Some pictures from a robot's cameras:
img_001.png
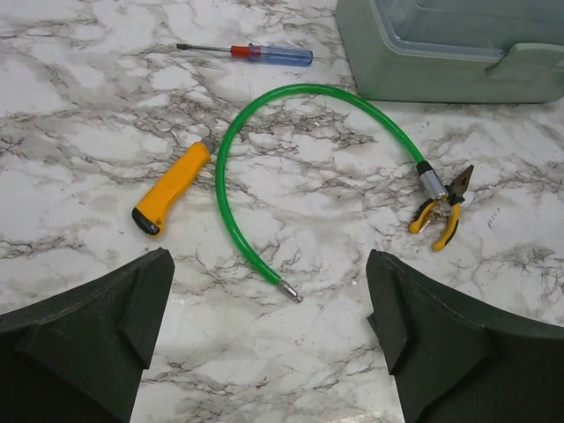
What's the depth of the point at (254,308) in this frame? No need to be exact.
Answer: around 15 inches
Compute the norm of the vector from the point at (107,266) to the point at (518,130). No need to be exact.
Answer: around 26 inches
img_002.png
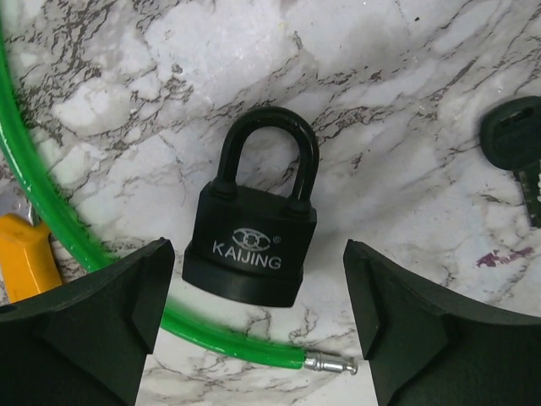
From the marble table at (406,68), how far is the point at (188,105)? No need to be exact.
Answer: around 4 inches
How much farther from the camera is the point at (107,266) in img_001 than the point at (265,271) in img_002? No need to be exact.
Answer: 8 inches
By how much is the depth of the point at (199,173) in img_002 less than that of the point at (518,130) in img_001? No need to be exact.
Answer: 16 inches
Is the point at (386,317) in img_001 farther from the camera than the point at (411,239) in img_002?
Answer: no
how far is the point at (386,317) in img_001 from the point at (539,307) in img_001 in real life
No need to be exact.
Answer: around 18 inches
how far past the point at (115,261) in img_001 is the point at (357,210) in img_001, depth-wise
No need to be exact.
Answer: around 4 inches
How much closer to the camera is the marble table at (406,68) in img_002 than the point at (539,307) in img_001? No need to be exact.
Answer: 13 inches
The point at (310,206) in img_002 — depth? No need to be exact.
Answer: around 6 inches
